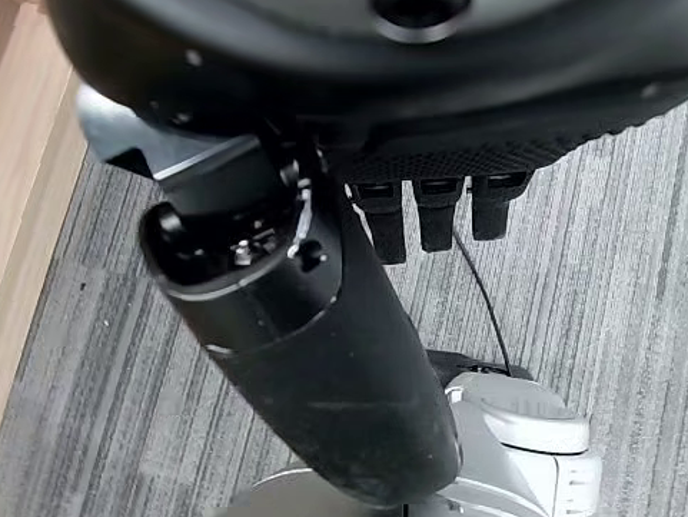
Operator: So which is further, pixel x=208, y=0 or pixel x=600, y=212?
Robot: pixel x=600, y=212
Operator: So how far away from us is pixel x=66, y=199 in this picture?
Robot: 25.3 inches
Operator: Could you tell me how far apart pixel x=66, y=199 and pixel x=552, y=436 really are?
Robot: 26.2 inches
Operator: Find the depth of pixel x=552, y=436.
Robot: 11.4 inches
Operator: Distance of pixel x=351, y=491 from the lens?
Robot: 4.6 inches
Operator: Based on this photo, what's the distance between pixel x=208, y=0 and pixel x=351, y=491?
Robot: 4.5 inches
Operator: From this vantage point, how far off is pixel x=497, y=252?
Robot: 23.3 inches
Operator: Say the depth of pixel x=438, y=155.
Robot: 2.7 inches
